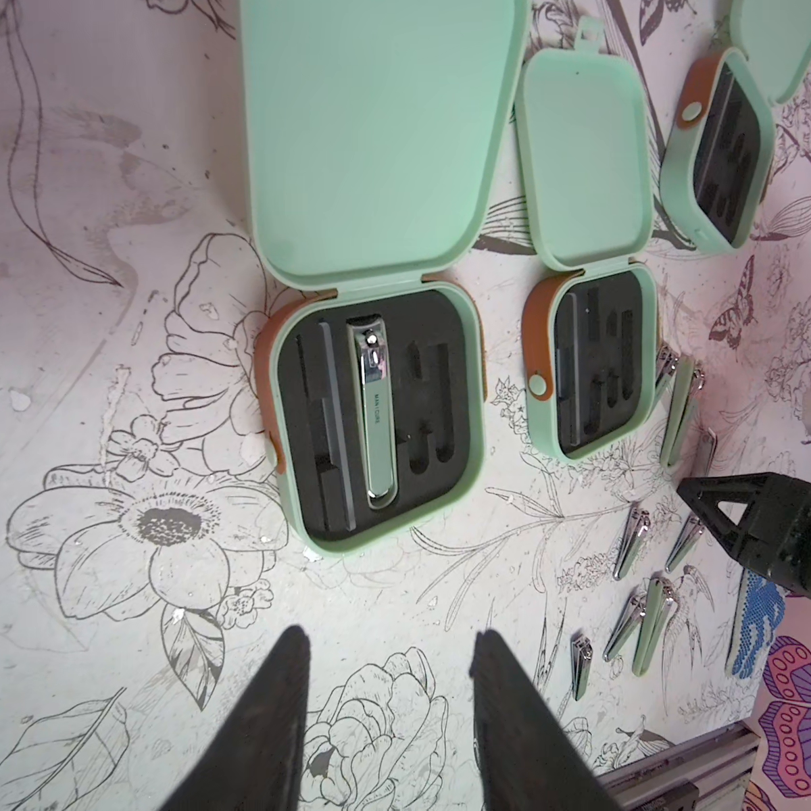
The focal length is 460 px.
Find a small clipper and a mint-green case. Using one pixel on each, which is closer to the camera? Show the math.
Small clipper: pixel (374, 407), depth ≈ 20.5 cm
Mint-green case: pixel (378, 86), depth ≈ 15.4 cm
Compare the depths: 15.4 < 20.5
Answer: mint-green case
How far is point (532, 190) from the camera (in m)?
0.241
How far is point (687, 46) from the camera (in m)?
0.308
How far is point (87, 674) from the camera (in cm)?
17.4
